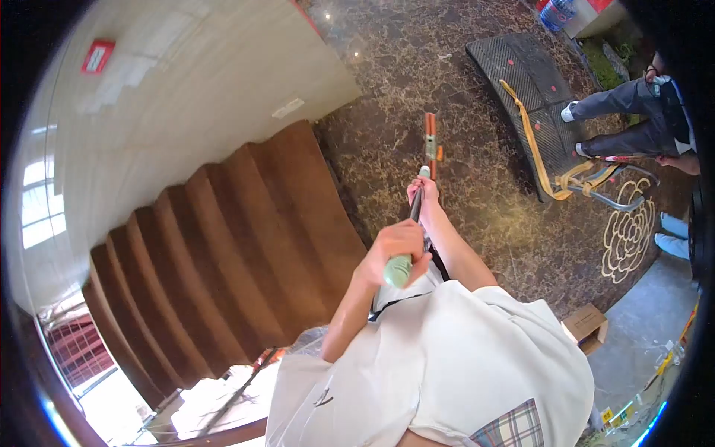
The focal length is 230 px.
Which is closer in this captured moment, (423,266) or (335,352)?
(423,266)

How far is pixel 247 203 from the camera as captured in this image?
1.15m

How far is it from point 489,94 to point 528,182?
1.958 feet

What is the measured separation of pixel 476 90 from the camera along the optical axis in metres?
1.04

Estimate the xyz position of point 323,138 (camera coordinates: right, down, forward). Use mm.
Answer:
(-212, -606, 1351)

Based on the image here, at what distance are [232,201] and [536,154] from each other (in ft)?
5.64

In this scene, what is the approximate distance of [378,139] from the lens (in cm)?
128.5

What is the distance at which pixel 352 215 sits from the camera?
1.48 metres

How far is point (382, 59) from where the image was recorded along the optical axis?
1.12 m

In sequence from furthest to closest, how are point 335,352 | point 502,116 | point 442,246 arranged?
point 502,116 > point 442,246 > point 335,352

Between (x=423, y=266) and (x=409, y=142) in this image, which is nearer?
(x=423, y=266)

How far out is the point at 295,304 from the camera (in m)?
1.25

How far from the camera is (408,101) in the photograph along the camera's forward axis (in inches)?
46.35

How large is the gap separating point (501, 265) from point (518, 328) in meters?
1.30

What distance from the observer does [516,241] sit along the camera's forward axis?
47.55 inches

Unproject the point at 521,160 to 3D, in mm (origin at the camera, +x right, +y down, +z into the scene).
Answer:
(1022, -458, 1086)

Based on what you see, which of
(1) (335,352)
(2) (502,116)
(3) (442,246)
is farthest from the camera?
(2) (502,116)

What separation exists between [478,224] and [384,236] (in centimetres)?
117.5

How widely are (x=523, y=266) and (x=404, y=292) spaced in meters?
1.25

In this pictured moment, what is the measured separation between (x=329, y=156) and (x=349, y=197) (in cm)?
28.9

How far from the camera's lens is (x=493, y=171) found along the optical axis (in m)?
1.16

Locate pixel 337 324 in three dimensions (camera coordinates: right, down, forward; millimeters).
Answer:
(-35, 162, 389)

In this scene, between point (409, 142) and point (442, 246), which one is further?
point (409, 142)
